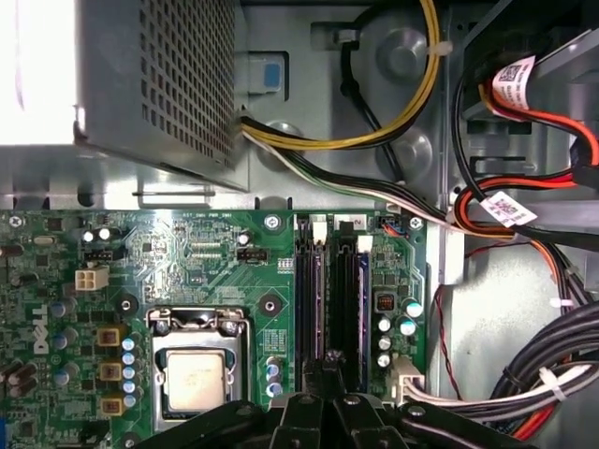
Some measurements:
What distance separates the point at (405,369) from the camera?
about 175 mm
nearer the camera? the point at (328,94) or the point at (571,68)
the point at (571,68)
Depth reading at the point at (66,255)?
about 191 mm
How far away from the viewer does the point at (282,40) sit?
about 195 mm
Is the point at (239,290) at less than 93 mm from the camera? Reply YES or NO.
NO
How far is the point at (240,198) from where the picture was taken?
about 197 mm
